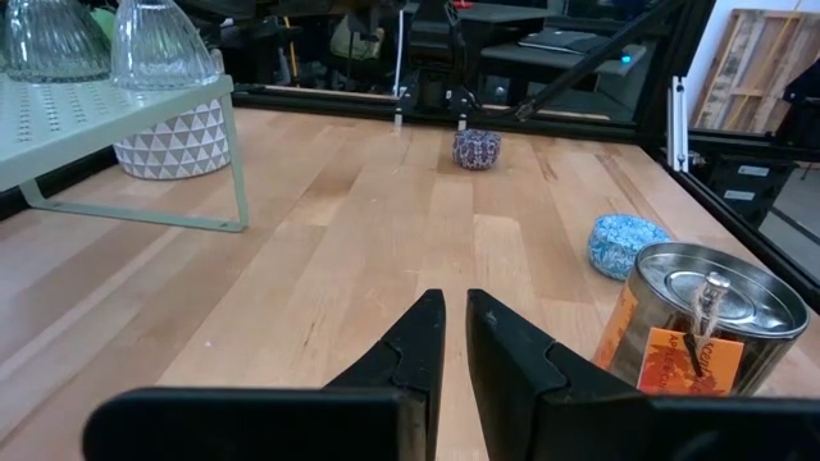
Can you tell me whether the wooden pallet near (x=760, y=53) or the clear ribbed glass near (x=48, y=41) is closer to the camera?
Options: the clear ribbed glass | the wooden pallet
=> the clear ribbed glass
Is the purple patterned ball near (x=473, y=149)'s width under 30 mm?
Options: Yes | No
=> No
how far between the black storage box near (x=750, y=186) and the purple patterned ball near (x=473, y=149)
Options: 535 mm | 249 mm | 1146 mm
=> 535 mm
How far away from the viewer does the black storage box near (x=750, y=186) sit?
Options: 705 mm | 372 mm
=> 705 mm
